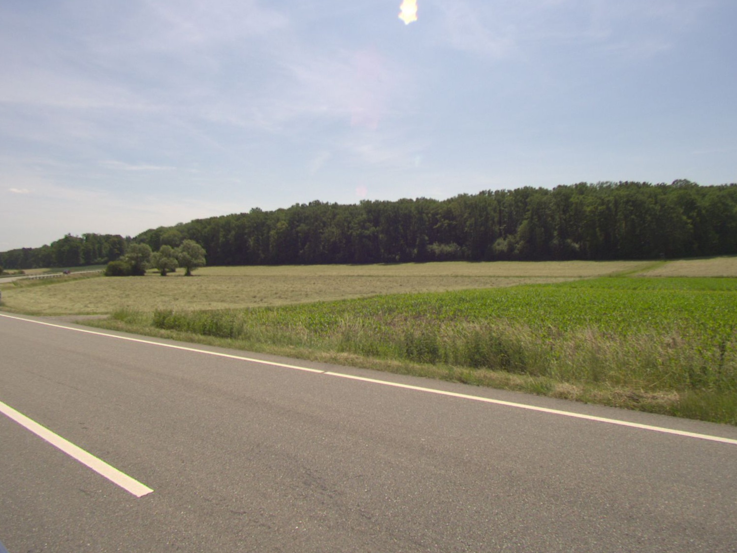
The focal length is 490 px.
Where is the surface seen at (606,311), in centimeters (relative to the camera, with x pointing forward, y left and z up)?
(2240, -1061, -151)

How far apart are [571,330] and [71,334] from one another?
635 inches

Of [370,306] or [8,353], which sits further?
[370,306]

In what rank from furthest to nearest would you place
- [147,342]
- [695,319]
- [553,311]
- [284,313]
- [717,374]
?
[284,313], [553,311], [695,319], [147,342], [717,374]

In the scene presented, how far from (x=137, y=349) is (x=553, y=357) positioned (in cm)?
841

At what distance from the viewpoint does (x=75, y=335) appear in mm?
13337

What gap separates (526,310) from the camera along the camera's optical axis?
81.9 ft

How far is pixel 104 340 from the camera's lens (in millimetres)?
12233

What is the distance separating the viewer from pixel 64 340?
12126mm

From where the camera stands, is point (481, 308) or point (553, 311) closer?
point (553, 311)

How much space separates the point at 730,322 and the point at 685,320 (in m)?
2.77

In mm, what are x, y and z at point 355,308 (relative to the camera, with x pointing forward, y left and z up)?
(29263, 814, -1843)

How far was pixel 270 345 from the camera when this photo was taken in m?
12.0

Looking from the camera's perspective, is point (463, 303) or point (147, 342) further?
point (463, 303)

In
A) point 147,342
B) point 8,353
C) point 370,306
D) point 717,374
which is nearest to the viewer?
point 717,374

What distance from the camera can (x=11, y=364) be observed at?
853 cm

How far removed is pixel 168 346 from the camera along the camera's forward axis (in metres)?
10.9

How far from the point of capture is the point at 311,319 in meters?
21.7

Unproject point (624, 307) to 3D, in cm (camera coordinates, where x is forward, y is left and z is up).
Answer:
(2520, -1285, -151)

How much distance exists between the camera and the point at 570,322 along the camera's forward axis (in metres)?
19.5

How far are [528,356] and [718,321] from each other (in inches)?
603

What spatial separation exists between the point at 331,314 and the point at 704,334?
1529 cm

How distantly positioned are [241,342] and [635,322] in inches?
631
